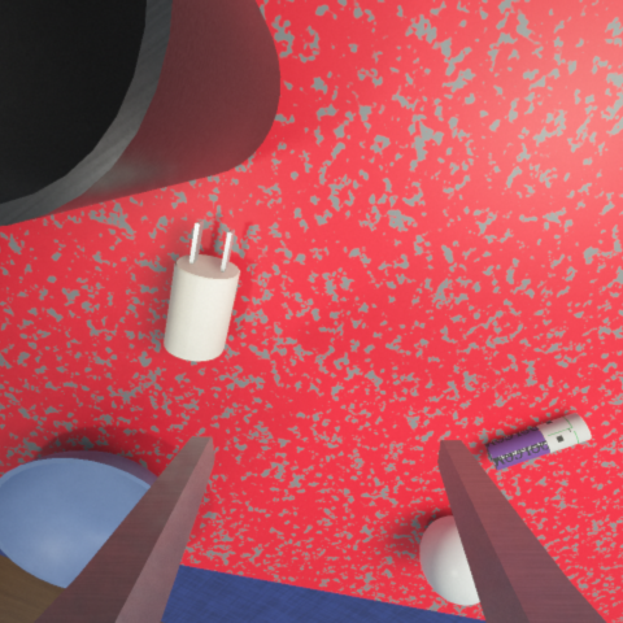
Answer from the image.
From the hand camera, give the mug's vertical offset from the gripper centerline. Answer in a sentence.
Jog 10.4 cm up.
The gripper tips — how far from the plug? Answer in a sentence.
It measures 7.5 cm.
Still short of the bowl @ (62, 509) after the jaws advance 4 cm straight ahead? Yes or no?
Yes.
Relative to the gripper, how far over to the left or right is the mug? Tell me briefly.
Approximately 8.5 cm left.
what in-plane offset gets the end effector aligned with the ball @ (447, 562) in the wrist cam view
Tell me briefly.
Roughly 6.3 cm right and 11.5 cm down.
